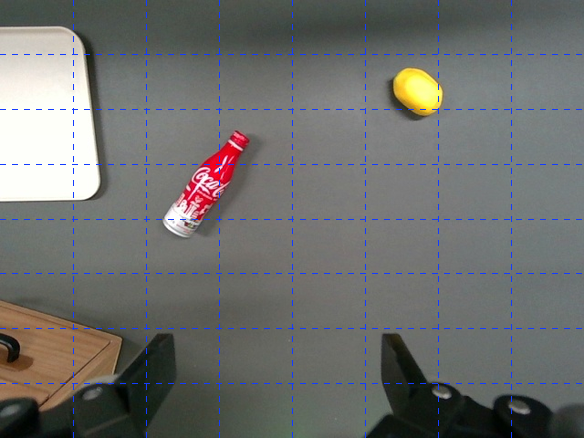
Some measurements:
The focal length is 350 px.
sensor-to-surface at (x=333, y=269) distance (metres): 0.609
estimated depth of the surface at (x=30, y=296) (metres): 0.619
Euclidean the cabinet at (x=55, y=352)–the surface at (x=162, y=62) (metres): 0.489
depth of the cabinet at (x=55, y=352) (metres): 0.550
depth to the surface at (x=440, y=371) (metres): 0.646
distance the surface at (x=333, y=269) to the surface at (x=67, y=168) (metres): 0.478
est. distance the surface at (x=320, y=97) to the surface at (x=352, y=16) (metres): 0.128
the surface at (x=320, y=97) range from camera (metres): 0.555
